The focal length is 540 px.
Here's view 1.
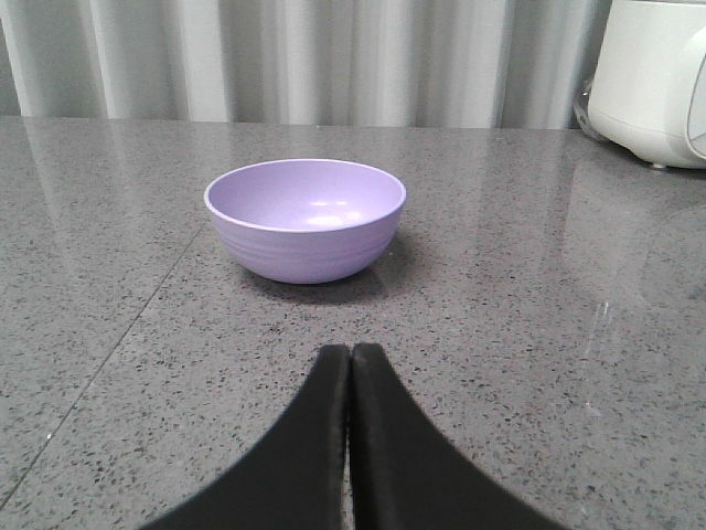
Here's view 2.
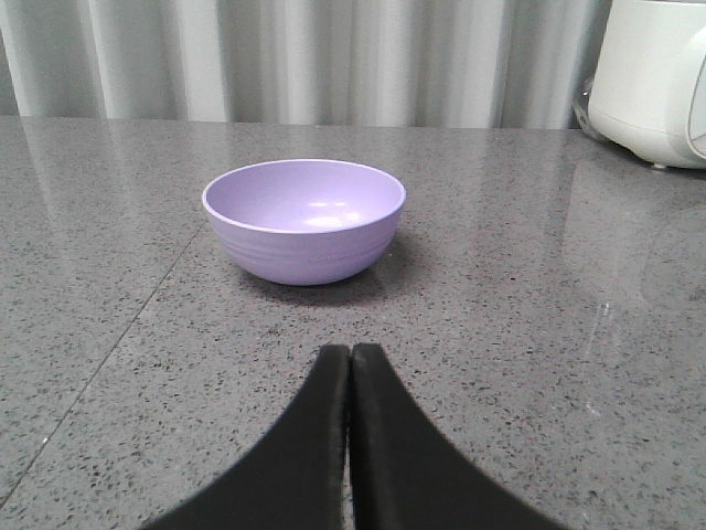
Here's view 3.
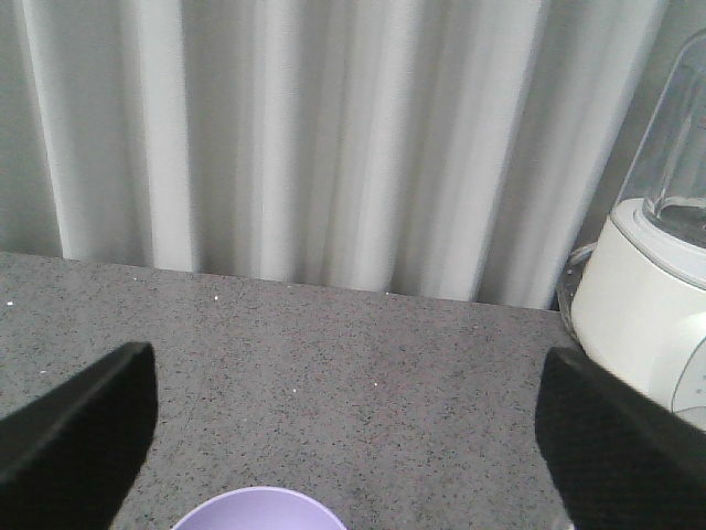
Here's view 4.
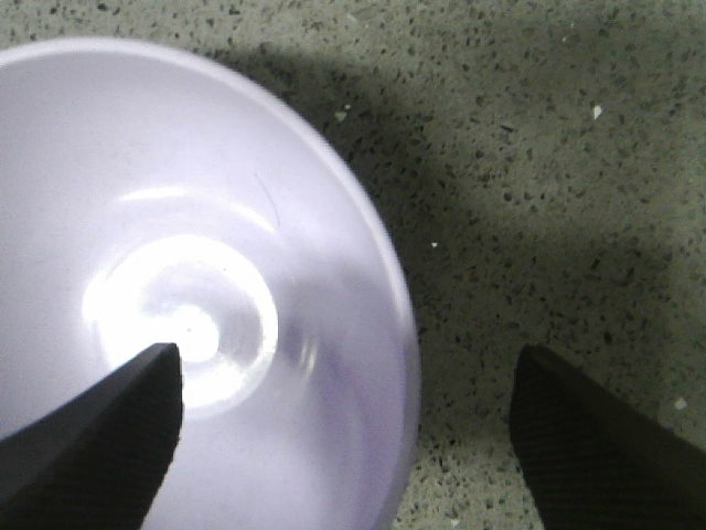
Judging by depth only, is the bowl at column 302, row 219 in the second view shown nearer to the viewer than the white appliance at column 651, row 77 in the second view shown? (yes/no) yes
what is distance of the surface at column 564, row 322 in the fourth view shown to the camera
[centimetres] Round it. roughly 16 cm
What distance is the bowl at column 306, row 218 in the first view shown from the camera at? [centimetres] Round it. roughly 43 cm
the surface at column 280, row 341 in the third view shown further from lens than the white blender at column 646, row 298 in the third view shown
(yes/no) yes
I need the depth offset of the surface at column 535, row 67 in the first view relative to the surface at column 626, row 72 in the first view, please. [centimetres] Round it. roughly 18 cm
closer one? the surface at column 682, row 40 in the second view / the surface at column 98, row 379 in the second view the surface at column 98, row 379 in the second view
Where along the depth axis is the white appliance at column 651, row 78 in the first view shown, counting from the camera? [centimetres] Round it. roughly 56 cm
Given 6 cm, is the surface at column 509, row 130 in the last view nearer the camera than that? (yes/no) no
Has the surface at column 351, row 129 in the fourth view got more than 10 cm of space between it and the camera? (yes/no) yes
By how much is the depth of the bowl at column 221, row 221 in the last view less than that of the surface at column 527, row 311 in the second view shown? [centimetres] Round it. 19 cm
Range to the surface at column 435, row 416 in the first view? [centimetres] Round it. roughly 26 cm
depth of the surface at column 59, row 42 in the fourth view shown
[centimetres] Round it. roughly 11 cm
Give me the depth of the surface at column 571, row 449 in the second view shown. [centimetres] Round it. roughly 25 cm
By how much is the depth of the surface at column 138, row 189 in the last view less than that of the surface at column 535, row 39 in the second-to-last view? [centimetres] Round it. 42 cm
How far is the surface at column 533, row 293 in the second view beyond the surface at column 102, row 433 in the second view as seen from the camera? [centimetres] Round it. roughly 11 cm
